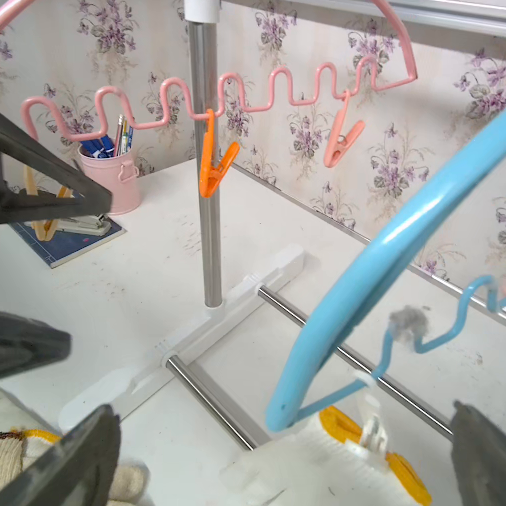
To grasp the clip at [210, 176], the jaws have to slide left.
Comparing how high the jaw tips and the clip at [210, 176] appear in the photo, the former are lower.
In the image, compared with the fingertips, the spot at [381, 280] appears higher.
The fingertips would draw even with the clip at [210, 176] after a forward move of 25.4 centimeters.
